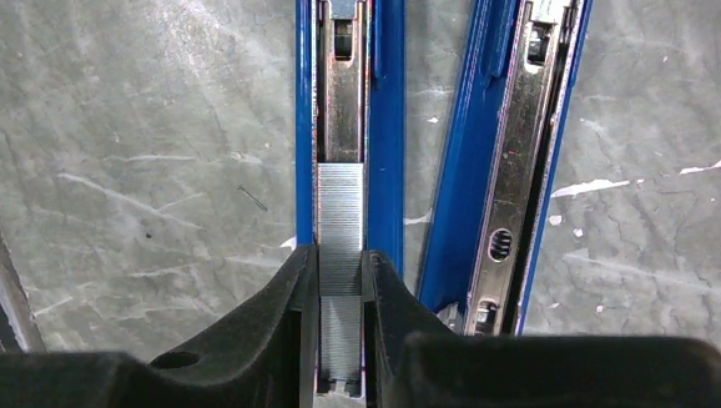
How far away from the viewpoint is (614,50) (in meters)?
0.162

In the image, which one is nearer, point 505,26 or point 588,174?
point 505,26

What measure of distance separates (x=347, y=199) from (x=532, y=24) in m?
0.066

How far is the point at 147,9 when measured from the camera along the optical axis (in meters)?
0.171

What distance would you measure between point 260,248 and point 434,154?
6.9cm

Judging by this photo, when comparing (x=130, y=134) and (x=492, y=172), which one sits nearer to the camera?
(x=492, y=172)

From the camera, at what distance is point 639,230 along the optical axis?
17.6cm

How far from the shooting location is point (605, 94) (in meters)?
0.166

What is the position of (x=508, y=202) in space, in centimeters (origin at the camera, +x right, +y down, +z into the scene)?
(4.1, 0.0, 14.9)

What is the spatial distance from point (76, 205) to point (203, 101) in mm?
61

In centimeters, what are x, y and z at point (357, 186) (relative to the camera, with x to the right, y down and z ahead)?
(-0.1, -0.5, 14.8)

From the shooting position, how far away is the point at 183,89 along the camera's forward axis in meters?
0.177

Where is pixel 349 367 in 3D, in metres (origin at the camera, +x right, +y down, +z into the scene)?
(-0.003, 0.046, 0.155)

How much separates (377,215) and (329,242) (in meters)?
0.027

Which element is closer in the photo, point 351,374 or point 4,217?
point 351,374

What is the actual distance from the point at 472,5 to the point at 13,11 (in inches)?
5.82

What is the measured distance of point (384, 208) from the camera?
172 mm

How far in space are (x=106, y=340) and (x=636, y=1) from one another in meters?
0.215

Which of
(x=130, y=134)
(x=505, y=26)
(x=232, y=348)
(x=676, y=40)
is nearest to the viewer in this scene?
(x=232, y=348)

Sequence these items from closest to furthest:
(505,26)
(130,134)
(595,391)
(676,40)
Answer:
(595,391), (505,26), (676,40), (130,134)

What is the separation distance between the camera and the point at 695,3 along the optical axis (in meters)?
0.156

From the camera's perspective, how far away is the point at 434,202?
0.179 m

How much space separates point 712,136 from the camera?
0.545 feet
